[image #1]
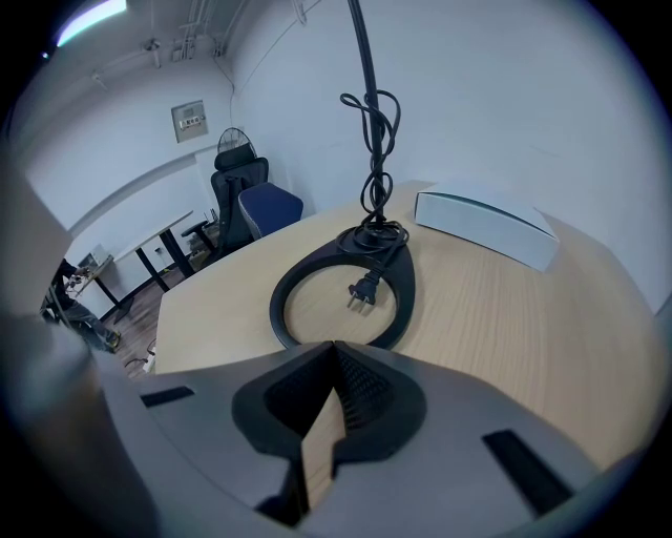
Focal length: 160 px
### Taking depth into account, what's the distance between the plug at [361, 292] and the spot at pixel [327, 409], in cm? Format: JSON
{"estimate_cm": 10.0}

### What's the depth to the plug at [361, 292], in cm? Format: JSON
{"estimate_cm": 14.7}

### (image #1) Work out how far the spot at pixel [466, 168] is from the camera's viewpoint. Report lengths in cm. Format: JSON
{"estimate_cm": 50.8}

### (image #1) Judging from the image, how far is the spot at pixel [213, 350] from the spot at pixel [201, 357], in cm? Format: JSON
{"estimate_cm": 1.8}

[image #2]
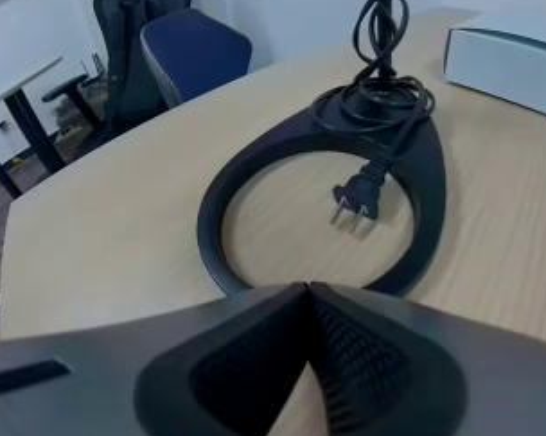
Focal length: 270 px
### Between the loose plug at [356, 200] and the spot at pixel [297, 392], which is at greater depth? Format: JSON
{"estimate": "loose plug at [356, 200]"}

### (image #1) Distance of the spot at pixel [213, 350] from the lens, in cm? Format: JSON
{"estimate_cm": 13.0}

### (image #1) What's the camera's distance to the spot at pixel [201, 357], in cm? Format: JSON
{"estimate_cm": 12.2}

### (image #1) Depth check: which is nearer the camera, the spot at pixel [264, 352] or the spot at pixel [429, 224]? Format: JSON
{"estimate": "spot at pixel [264, 352]"}

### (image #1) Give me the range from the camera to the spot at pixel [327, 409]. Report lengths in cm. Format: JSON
{"estimate_cm": 9.0}

